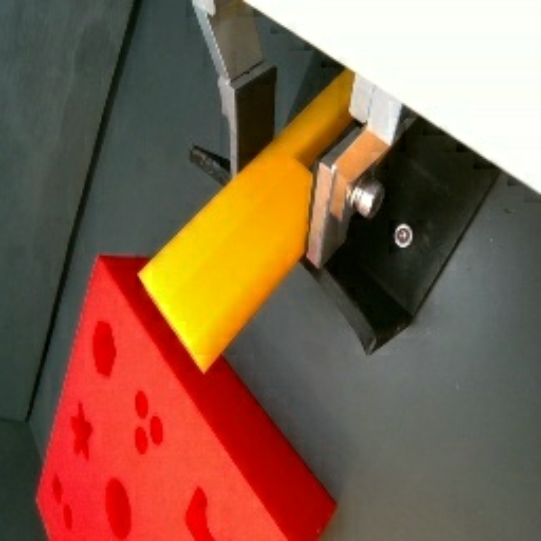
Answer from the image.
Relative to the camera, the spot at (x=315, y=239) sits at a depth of 13.7 cm.
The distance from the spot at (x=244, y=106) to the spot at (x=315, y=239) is 5.4 cm.
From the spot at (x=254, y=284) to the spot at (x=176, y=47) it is 24.0 cm.
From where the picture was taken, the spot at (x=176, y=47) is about 29.4 cm away.
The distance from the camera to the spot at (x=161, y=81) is 30.5 cm.
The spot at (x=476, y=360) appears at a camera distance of 16.7 cm.
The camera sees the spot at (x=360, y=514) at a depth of 20.1 cm.
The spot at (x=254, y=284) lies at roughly 12.6 cm from the camera.
